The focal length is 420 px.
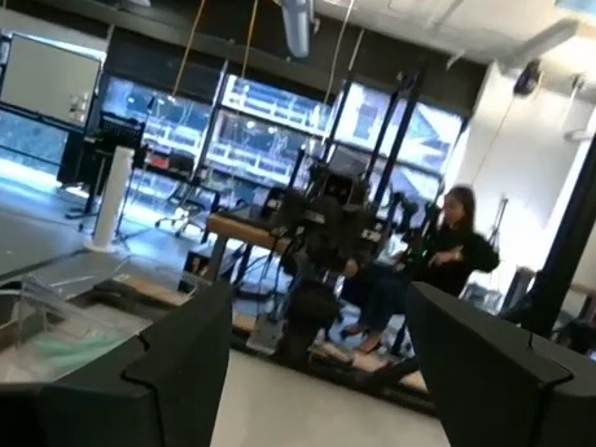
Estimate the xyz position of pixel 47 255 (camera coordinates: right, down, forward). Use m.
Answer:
(-1.811, 0.234, 2.934)

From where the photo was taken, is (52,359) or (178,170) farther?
(178,170)

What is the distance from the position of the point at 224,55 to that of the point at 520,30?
2856 millimetres

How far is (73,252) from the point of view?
3.17 m

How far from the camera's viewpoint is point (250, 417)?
0.55 metres

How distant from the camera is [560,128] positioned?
443.0 centimetres

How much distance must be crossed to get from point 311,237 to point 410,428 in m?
0.34

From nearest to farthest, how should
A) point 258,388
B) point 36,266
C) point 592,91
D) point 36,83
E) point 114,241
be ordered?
1. point 258,388
2. point 36,266
3. point 114,241
4. point 36,83
5. point 592,91

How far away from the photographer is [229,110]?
451.1 centimetres

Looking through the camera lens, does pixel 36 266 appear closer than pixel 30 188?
Yes

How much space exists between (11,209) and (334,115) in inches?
129.29

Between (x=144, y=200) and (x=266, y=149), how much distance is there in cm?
138.3

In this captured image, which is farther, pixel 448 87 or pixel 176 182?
pixel 448 87

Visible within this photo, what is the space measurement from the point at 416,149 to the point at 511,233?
1.34 m

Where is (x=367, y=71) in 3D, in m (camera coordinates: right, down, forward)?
(0.741, -1.634, 4.564)

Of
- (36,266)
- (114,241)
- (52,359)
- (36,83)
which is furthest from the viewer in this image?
(36,83)

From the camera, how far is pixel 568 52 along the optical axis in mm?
3947

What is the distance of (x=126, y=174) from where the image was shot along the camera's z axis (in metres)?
3.45

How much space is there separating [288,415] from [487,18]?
427.9 cm

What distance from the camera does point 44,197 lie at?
161.84 inches

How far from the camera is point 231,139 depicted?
4.54 metres

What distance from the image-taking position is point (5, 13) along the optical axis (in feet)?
14.30

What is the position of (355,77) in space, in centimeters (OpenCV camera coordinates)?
(61.6, -158.0, 456.6)
